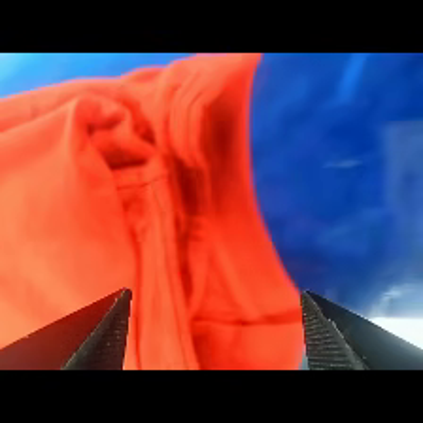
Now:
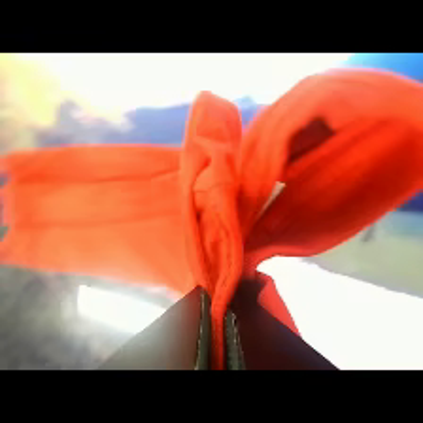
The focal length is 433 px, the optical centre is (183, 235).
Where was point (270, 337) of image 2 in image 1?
on the gripper
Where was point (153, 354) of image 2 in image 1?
on the gripper
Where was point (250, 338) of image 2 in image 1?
on the gripper
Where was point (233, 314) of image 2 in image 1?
on the gripper
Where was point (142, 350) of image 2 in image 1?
on the gripper
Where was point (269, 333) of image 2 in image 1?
on the gripper
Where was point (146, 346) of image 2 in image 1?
on the gripper
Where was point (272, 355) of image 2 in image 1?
on the gripper
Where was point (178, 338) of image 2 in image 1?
on the gripper
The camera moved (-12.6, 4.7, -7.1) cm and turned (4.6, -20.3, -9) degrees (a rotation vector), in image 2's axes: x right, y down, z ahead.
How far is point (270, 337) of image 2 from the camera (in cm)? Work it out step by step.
In image 1: it moves with the camera, so can't triangulate
Estimated depth ≈ 11.8 cm
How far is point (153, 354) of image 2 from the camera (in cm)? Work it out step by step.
In image 1: it moves with the camera, so can't triangulate
Estimated depth ≈ 10.7 cm
